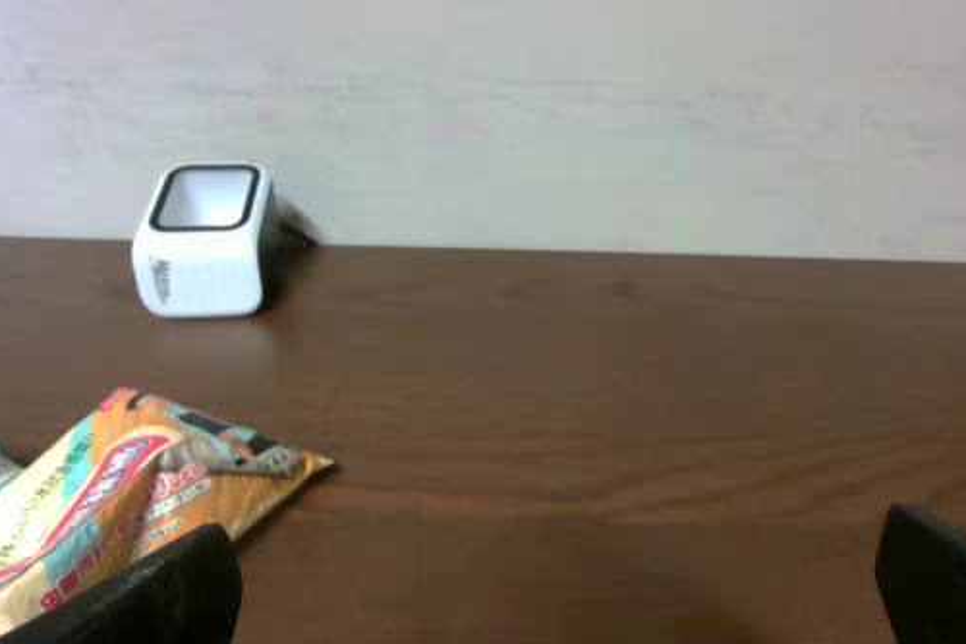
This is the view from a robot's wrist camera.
[INFO] side offset from the fingertips to the snack bag seen at <157, 470>: Left by 175 mm.
[INFO] forward reach from fingertips to the snack bag seen at <157, 470>: 158 mm.
